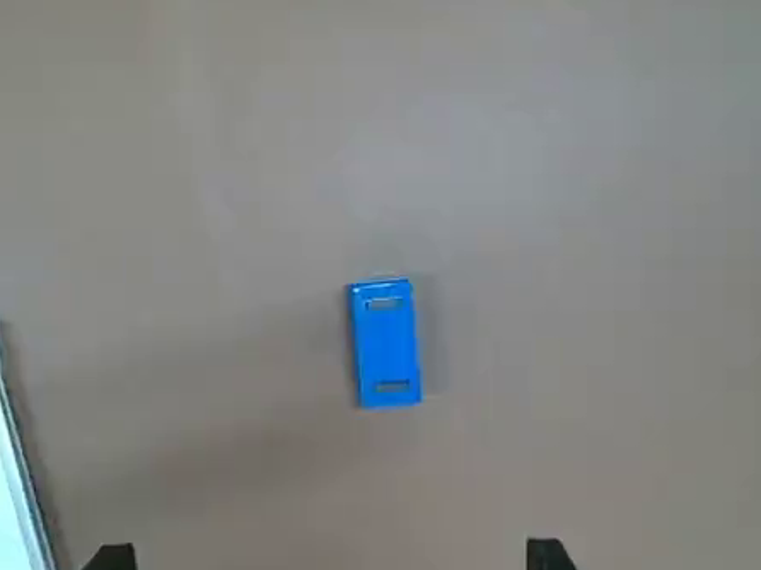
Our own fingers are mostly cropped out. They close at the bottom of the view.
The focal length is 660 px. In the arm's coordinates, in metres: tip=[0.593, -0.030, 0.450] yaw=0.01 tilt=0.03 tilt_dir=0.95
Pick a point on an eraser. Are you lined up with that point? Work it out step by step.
Eraser: at (384, 345)
Spot straight below the gripper: (356, 336)
Offset right in the image ≈ 0.024 m
Offset up in the image ≈ -0.008 m
Image right, in the arm's axes = (cos(yaw), sin(yaw)) = (cos(0.01), sin(0.01)) = (1.000, 0.010)
Image up, in the arm's axes = (-sin(yaw), cos(yaw)) = (-0.010, 1.000)
Move = offset right * image right + offset up * image up = 0.024 * (1.000, 0.010) + (-0.008) * (-0.010, 1.000) = (0.024, -0.008) m
Target = tip + move = (0.593, -0.030) + (0.024, -0.008) = (0.617, -0.038) m
Distance to move = sqrt(0.024^2 + (-0.008)^2) = 0.025 m
Lined up (within 0.02 m)? 0.025 >= 0.02, so no
